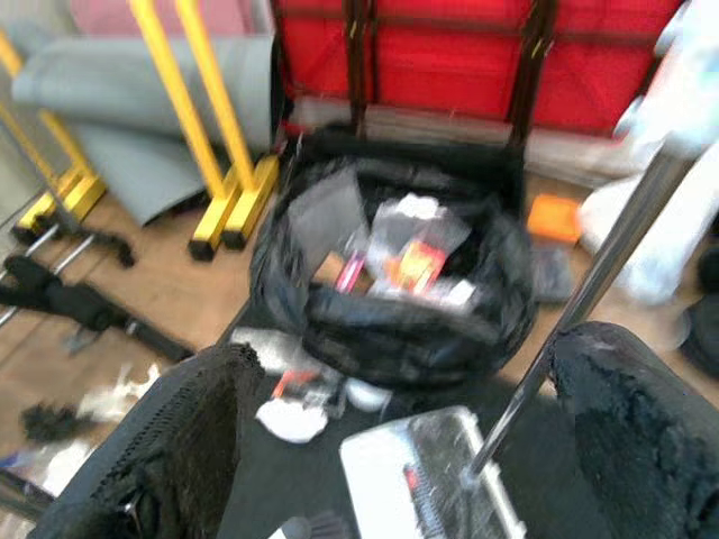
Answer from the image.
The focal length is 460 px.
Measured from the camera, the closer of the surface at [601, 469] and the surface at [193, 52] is the surface at [601, 469].
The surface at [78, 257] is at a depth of 1157 mm.
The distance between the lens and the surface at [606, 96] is 923 mm.
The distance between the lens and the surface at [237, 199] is 1197 mm.
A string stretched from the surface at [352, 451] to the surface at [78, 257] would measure 864 mm.
